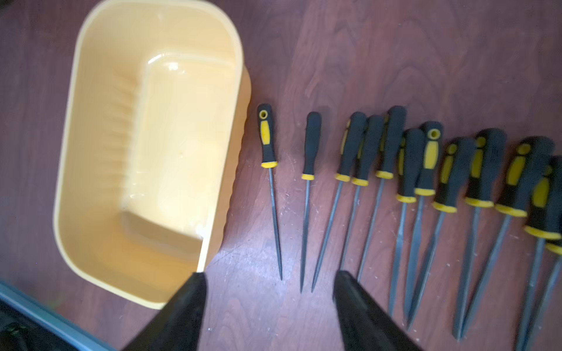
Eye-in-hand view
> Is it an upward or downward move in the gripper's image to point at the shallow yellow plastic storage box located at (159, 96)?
up
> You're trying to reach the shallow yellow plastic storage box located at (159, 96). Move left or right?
left
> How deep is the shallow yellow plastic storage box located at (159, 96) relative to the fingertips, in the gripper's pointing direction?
around 0.177 metres
